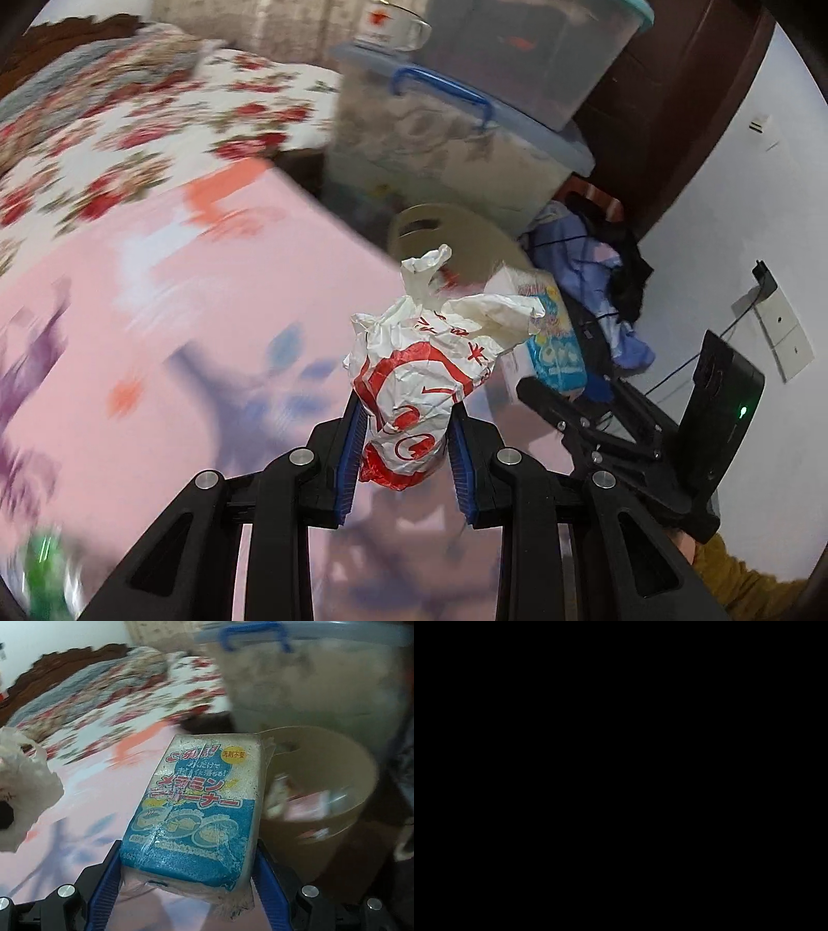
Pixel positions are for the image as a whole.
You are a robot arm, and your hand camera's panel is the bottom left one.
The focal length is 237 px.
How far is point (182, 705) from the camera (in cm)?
82.1
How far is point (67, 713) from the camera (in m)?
1.334
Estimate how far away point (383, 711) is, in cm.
26.5
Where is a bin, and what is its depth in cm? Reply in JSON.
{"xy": [346, 773], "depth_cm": 29.6}
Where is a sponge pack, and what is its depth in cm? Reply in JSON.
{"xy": [196, 819], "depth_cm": 11.0}
